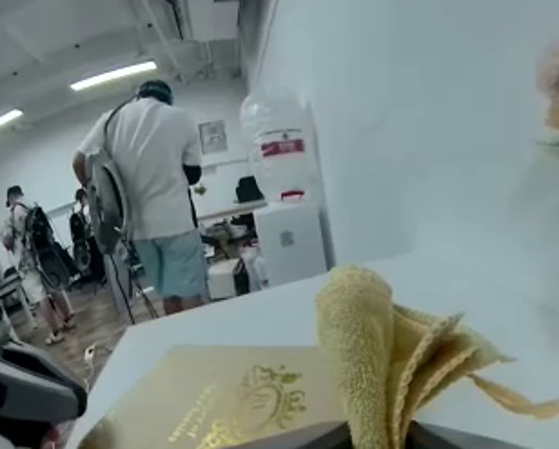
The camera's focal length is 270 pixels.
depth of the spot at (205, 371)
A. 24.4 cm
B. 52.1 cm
A
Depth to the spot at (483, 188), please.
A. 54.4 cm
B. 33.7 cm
B
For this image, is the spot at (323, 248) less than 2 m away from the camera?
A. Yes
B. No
A
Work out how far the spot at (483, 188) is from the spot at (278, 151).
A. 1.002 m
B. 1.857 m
A
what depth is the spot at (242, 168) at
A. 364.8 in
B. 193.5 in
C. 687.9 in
B
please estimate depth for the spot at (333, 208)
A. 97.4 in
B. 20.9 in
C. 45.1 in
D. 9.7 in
C
